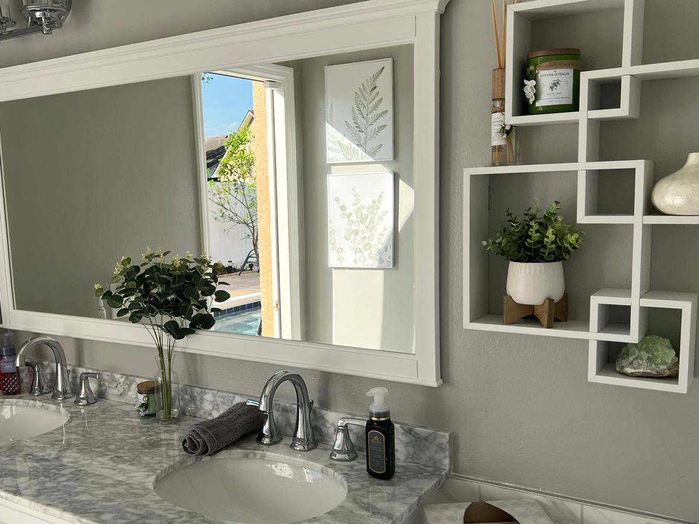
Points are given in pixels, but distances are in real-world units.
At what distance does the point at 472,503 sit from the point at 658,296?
570 millimetres

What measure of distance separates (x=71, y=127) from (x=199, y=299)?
71cm

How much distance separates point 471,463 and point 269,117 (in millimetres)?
923

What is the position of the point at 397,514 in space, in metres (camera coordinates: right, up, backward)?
(0.09, -0.49, -1.37)

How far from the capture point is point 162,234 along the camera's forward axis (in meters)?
1.92

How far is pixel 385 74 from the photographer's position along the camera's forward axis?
1551 millimetres

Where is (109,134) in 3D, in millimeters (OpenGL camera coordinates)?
(-681, 361, -1979)

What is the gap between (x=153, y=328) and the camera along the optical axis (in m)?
1.95

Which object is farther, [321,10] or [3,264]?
[3,264]

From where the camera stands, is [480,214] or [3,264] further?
[3,264]

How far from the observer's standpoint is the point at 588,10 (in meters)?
1.36

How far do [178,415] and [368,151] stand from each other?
93 cm

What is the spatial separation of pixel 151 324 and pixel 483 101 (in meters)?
1.05

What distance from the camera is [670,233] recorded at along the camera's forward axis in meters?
1.35

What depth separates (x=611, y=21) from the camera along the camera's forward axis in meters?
1.36

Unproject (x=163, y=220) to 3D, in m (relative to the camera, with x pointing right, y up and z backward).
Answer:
(-0.51, 0.11, -1.91)

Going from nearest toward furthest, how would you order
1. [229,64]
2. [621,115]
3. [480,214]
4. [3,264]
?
1. [621,115]
2. [480,214]
3. [229,64]
4. [3,264]

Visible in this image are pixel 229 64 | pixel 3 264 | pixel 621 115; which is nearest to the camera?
pixel 621 115

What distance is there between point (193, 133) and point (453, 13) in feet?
2.38

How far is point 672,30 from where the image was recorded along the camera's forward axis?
4.31ft

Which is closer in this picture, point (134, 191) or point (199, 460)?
point (199, 460)

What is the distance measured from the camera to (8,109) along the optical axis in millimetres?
2201

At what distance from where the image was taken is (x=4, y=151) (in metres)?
2.24
